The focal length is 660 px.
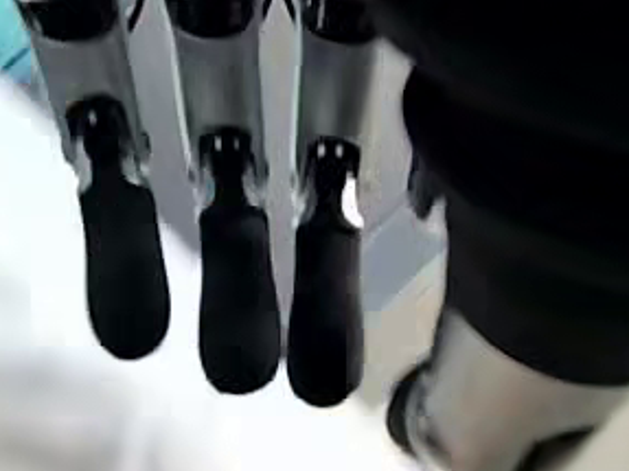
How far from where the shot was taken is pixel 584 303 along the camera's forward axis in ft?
0.27

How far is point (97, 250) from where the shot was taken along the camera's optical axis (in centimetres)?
13.4

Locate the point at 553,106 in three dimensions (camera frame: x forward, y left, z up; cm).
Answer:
(6.0, -2.1, 1.1)

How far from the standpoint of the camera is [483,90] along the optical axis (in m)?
0.06

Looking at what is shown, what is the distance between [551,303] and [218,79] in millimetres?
86

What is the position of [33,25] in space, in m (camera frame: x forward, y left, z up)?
(0.117, 0.051, 0.038)

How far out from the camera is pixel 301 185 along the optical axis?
153 mm

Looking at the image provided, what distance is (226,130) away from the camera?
15.0cm

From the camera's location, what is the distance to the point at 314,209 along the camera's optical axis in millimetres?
150

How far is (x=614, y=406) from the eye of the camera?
0.10 metres

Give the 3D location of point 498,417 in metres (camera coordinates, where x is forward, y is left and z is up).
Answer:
(0.111, -0.030, -0.030)

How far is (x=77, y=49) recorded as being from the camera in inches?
4.81

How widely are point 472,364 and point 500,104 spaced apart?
5.6 cm

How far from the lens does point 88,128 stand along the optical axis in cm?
13.3
